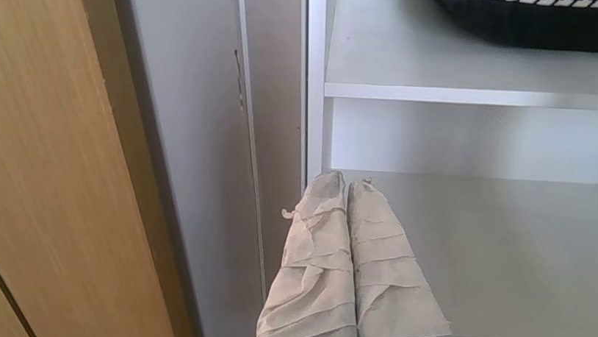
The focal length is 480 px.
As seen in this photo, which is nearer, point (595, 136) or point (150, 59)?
point (150, 59)

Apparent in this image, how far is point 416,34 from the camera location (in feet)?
2.186

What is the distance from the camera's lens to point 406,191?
1050 mm

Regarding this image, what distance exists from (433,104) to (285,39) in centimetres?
64.3

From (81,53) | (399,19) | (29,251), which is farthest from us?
(399,19)

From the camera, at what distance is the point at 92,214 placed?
1.401 feet

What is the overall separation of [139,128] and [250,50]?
0.118 metres

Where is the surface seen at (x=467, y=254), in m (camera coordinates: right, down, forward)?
(0.323, 0.167, 0.919)

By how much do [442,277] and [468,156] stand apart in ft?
1.029

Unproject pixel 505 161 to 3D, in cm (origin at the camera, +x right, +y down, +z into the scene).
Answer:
(45.0, -1.3, 106.6)

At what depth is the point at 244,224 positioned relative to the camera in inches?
21.20

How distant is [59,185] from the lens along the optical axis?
16.38 inches

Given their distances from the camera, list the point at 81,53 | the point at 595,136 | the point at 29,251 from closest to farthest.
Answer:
1. the point at 81,53
2. the point at 29,251
3. the point at 595,136

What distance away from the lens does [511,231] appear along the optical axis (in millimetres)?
967

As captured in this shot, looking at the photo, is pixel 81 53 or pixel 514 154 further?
pixel 514 154

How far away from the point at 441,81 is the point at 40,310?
52.1cm

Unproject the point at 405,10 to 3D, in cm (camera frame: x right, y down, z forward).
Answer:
(15.8, -23.2, 74.2)

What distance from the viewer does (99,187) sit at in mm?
407

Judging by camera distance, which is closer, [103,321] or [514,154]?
[103,321]

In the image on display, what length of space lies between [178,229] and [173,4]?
257 mm

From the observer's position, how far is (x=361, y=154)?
1.091 metres

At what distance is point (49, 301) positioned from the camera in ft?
1.682

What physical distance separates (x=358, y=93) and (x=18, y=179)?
1.159ft
